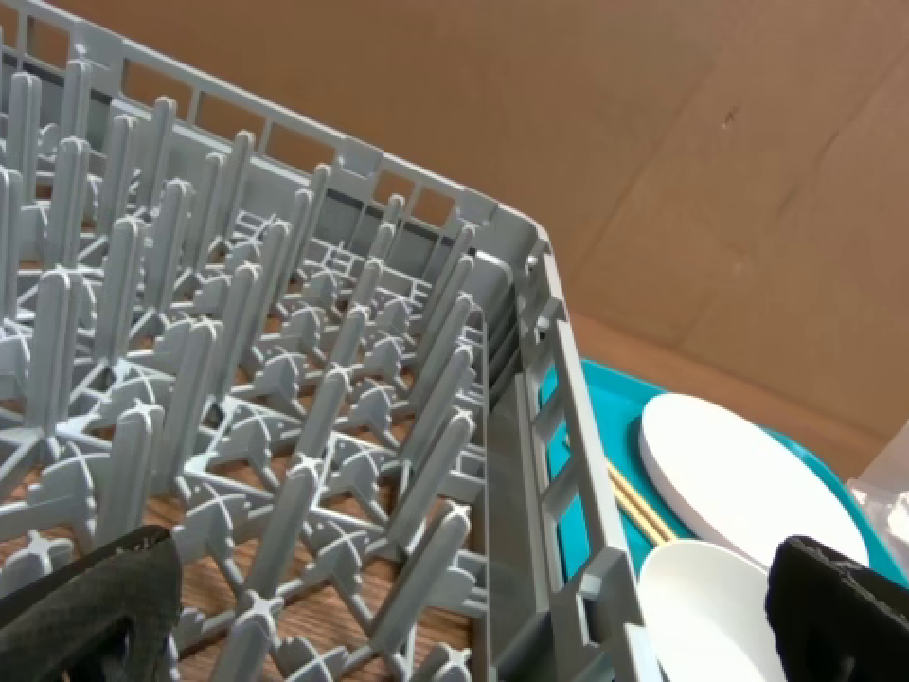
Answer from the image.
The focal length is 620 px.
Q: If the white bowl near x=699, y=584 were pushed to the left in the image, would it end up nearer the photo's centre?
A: Yes.
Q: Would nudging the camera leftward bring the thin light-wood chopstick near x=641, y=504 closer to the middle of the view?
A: No.
